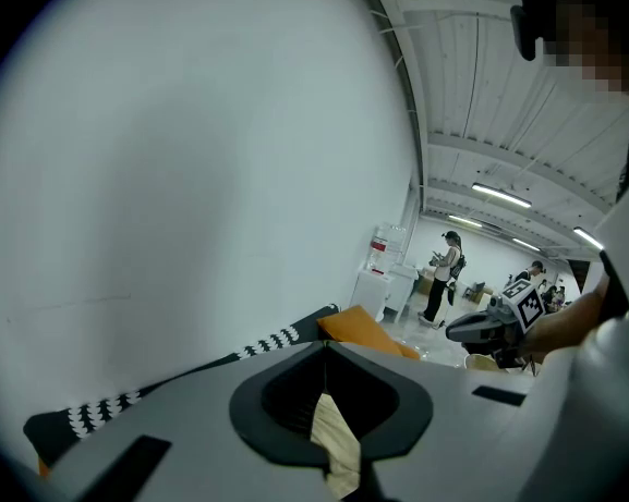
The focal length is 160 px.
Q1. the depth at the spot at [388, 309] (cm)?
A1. Somewhere near 253.0 centimeters.

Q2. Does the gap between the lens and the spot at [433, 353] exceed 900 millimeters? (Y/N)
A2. Y

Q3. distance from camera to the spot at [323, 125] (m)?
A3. Roughly 0.584 meters.

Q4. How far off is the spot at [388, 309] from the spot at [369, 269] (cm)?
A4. ~155.9 centimeters

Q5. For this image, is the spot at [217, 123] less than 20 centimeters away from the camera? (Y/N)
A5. N

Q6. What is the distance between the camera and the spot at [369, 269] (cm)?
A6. It's about 144.3 centimeters away.

